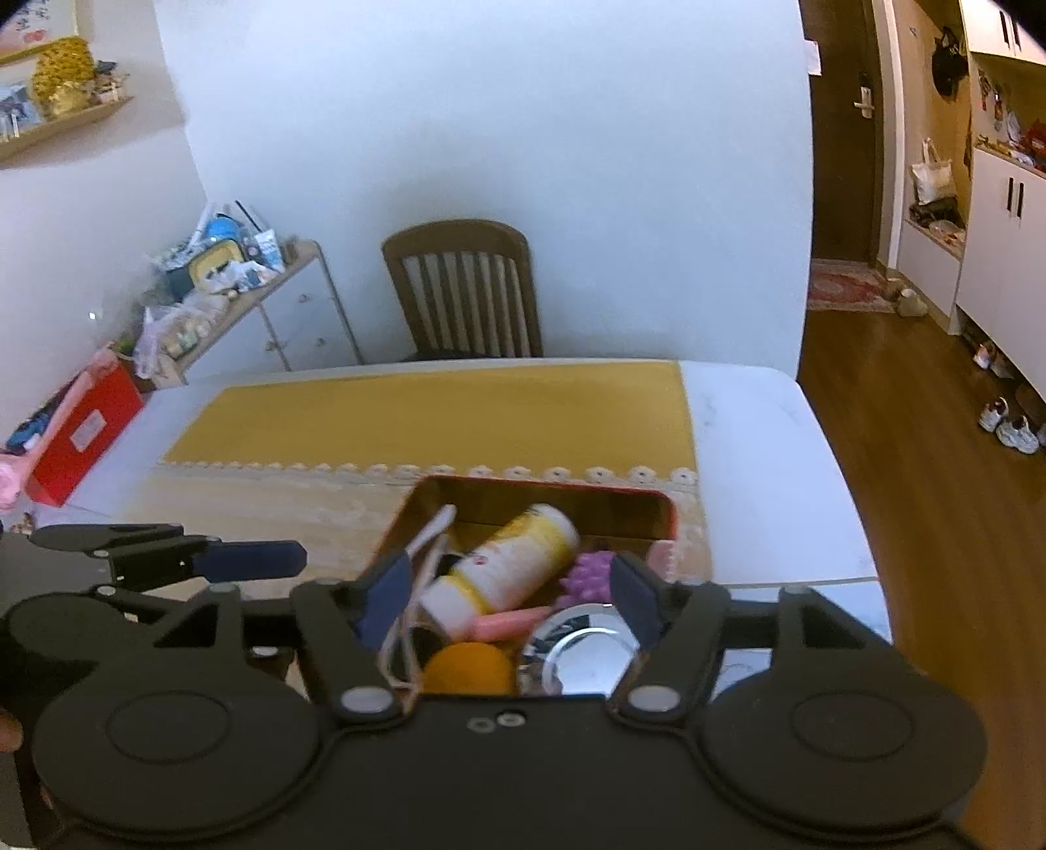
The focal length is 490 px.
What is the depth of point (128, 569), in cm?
14.7
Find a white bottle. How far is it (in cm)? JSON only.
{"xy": [535, 547], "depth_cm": 30.0}
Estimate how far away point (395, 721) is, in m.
0.05
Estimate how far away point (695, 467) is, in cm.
38.8
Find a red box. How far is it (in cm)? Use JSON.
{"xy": [110, 403], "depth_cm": 66.9}
